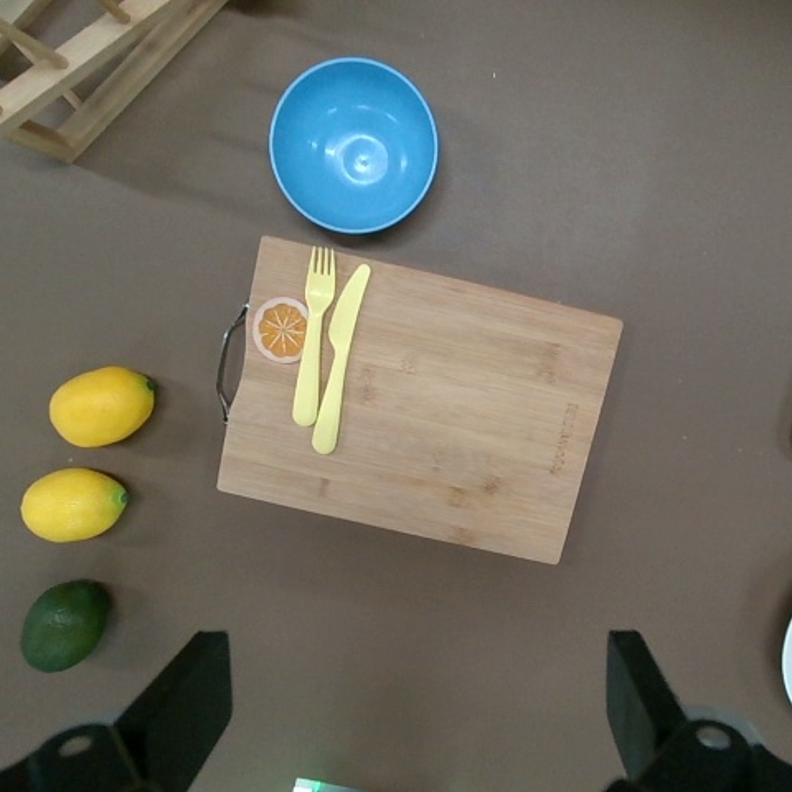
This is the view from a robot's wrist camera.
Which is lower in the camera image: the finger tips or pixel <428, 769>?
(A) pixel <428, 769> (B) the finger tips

A

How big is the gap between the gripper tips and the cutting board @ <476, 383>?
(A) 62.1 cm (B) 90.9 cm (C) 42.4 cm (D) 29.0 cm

C

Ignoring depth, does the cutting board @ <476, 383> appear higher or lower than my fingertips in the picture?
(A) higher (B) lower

A

